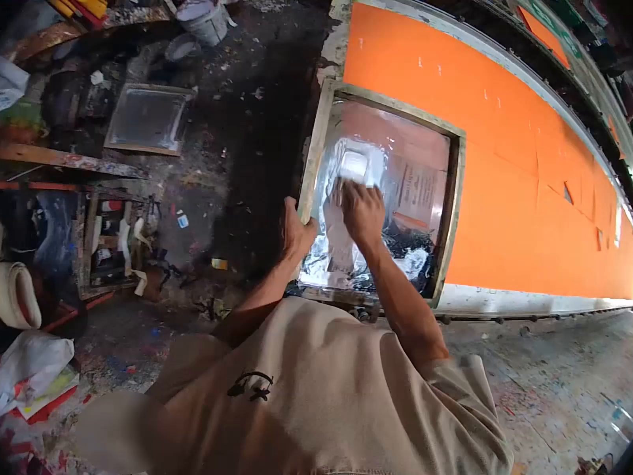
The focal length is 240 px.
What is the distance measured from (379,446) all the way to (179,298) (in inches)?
57.25

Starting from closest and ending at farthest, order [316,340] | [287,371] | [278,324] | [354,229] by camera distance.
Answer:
[287,371], [316,340], [278,324], [354,229]

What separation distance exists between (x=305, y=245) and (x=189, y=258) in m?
1.120

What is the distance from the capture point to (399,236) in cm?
65.1

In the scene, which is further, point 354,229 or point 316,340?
point 354,229

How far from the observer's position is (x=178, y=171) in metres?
1.298

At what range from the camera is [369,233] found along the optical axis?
49.8 cm

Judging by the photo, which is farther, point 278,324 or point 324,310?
point 324,310

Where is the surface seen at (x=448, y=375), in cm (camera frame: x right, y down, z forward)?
(18.4, 18.9, 25.9)

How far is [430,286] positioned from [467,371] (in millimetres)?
441

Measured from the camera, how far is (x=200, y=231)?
1.347 metres

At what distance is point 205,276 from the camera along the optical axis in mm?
1377

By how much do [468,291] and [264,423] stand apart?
2.575 feet

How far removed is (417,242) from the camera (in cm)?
66.1

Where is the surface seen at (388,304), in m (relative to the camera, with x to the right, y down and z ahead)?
(0.138, 0.126, 0.438)

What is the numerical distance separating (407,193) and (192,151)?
1.278m

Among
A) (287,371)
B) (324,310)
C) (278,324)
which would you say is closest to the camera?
(287,371)

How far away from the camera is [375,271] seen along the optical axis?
48.0 cm

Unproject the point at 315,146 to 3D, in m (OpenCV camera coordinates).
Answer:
(-0.002, -0.211, 0.540)

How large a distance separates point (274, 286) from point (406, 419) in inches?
13.41

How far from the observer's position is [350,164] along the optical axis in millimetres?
600

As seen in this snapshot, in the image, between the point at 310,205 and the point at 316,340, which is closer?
the point at 316,340

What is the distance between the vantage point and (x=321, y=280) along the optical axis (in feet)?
2.035
